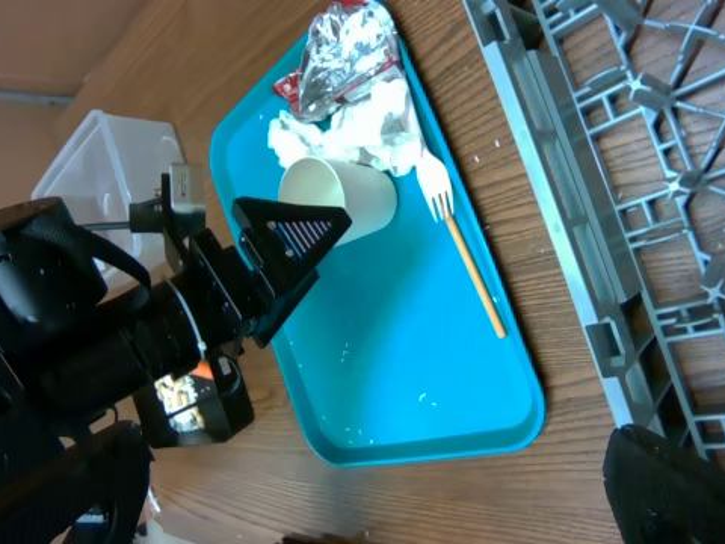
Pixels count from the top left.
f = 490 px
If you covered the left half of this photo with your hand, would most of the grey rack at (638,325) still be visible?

Yes.

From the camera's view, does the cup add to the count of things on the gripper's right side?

No.

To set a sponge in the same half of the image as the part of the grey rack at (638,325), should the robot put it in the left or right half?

Right.

